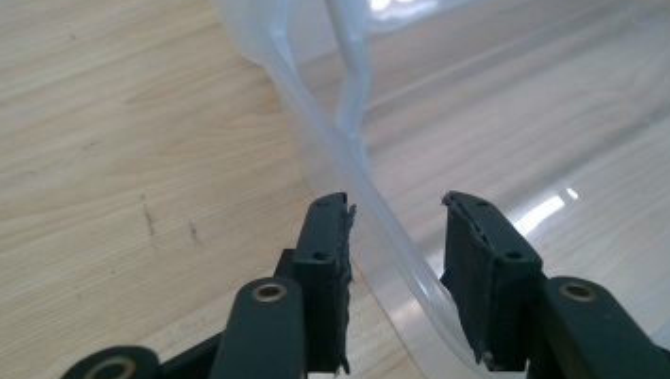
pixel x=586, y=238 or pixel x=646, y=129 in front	pixel x=586, y=238
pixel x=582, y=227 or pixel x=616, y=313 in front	pixel x=616, y=313
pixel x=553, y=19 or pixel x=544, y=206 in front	pixel x=544, y=206
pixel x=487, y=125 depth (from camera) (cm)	25.4
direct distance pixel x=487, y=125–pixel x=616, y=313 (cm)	20.8
